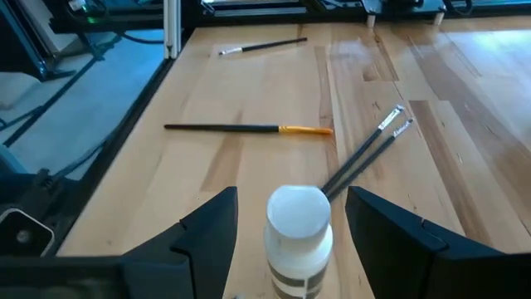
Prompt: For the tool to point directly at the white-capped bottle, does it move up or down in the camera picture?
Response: Down.

